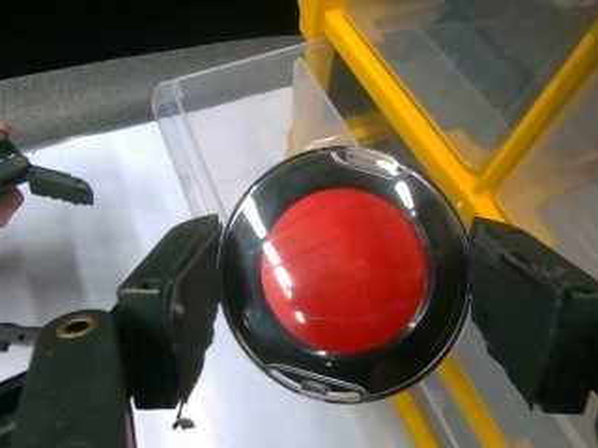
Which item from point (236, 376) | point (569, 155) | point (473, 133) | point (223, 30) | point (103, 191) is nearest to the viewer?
point (569, 155)

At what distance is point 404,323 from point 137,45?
4.722ft

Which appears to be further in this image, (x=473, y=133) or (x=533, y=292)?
(x=473, y=133)

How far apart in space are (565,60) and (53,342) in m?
0.130

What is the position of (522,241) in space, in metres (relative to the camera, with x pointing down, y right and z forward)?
(0.004, 0.046, 0.082)

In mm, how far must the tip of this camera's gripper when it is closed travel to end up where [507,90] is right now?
75

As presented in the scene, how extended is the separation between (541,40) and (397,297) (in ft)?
0.281

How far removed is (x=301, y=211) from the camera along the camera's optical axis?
8.4 centimetres

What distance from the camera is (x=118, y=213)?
38.5cm

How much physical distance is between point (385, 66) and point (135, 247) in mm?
281

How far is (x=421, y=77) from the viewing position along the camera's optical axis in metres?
0.161

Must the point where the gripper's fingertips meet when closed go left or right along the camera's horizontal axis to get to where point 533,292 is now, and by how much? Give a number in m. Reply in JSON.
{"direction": "right", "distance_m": 0.031}

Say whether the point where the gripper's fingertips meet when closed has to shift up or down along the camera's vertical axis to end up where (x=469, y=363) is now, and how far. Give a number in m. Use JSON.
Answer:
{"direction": "down", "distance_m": 0.062}

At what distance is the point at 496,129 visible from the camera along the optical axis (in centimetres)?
13.6

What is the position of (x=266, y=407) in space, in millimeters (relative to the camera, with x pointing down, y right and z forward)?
(140, -25, 308)

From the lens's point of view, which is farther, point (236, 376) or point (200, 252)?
point (236, 376)

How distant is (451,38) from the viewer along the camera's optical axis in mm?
141

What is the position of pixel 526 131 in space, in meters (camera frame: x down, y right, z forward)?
(-0.028, 0.069, 0.123)

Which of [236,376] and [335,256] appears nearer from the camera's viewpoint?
[335,256]

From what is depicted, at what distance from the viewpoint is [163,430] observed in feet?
0.975

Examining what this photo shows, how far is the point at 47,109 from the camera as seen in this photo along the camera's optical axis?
1.307 m

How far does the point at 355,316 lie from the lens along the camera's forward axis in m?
0.079

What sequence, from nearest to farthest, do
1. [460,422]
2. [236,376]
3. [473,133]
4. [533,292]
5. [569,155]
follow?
[533,292], [569,155], [473,133], [460,422], [236,376]

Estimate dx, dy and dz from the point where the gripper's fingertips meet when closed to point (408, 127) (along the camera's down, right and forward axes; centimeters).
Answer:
(-4.8, 3.7, 6.1)

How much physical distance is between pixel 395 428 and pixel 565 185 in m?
0.244

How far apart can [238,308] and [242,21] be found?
1417 millimetres

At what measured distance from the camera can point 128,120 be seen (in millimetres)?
1309
